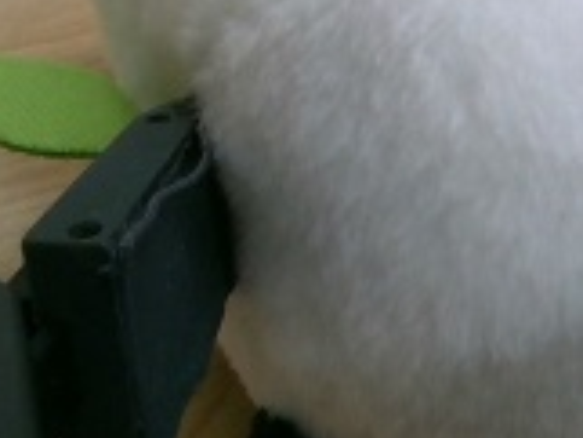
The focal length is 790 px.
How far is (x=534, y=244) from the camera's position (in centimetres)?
7.7

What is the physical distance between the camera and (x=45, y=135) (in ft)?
0.50

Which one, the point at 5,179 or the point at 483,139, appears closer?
the point at 483,139

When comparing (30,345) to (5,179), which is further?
(5,179)

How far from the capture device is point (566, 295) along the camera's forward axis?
0.08 metres

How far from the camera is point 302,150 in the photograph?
0.08m

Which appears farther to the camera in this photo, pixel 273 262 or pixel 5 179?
pixel 5 179

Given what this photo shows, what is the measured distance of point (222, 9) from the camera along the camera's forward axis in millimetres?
89

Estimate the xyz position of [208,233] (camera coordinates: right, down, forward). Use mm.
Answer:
(-9, 1, 89)

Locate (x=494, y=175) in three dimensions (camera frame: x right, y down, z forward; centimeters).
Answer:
(2.0, -0.4, 7.6)

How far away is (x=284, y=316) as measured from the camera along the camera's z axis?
92 millimetres

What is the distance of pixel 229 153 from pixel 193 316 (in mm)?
18

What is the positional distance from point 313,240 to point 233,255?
1.3 centimetres

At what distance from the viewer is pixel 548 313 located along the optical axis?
3.08 inches

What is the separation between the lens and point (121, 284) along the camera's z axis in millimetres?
71

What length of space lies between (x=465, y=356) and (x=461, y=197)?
0.02 meters

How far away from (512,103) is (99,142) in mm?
99

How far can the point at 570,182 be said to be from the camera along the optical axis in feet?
0.25

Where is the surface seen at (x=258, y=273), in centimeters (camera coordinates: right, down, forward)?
(-0.3, 0.6, 9.3)

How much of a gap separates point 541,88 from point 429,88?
0.01 m
